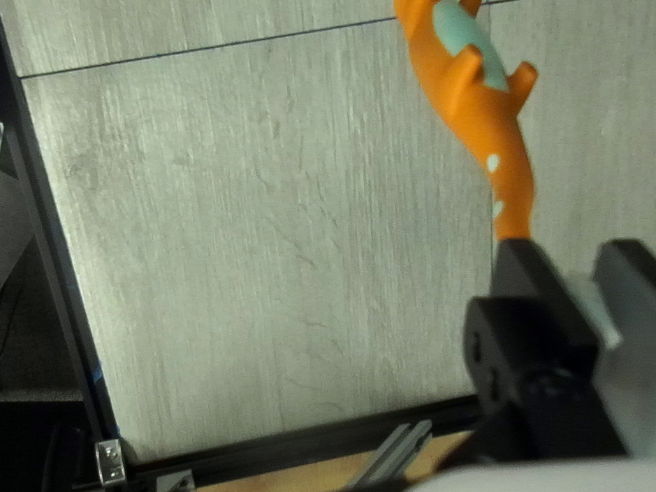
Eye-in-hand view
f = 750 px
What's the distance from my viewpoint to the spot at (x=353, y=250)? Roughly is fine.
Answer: The spot at (x=353, y=250) sits about 56 cm away.
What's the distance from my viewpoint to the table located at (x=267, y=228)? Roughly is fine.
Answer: The table located at (x=267, y=228) sits about 54 cm away.
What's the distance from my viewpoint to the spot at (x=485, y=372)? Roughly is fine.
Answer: The spot at (x=485, y=372) sits about 15 cm away.
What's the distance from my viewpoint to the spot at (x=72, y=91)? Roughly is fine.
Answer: The spot at (x=72, y=91) sits about 47 cm away.
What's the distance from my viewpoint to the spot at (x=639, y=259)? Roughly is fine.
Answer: The spot at (x=639, y=259) sits about 15 cm away.
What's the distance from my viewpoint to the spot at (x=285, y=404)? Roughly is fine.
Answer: The spot at (x=285, y=404) sits about 60 cm away.
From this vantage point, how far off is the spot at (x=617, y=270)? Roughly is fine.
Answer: About 15 cm.
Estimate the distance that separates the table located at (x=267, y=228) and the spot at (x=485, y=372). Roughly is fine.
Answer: About 40 cm apart.
